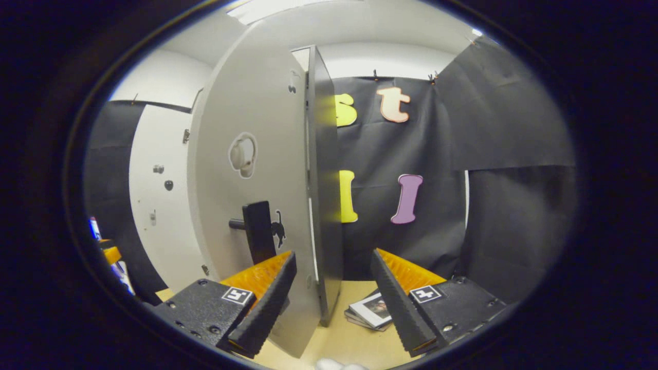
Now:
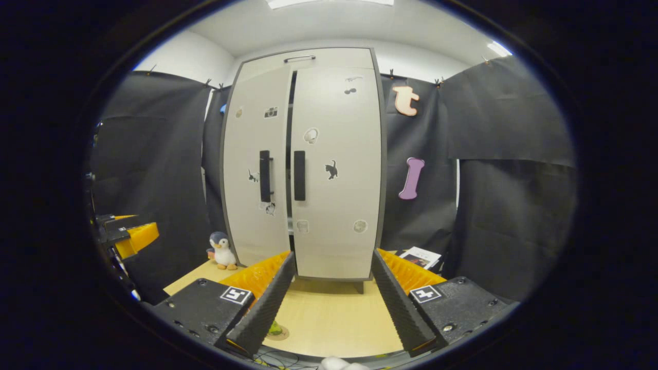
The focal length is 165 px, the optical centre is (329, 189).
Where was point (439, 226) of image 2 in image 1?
[444, 250]
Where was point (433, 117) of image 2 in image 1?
[430, 121]
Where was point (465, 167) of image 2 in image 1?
[475, 179]
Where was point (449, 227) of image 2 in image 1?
[456, 251]
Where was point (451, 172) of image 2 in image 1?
[458, 187]
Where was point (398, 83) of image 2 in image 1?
[384, 85]
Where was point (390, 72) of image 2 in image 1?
[374, 73]
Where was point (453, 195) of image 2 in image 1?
[461, 213]
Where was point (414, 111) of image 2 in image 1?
[405, 116]
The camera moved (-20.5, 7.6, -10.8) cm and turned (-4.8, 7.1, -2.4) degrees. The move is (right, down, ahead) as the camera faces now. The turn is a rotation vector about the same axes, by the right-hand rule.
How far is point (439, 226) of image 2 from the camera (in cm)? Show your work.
In image 1: (444, 250)
Lens distortion: too large to triangulate
Estimated depth ~ 91.0 cm
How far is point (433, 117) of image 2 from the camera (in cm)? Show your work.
In image 1: (430, 121)
Lens distortion: too large to triangulate
Estimated depth ~ 81.1 cm
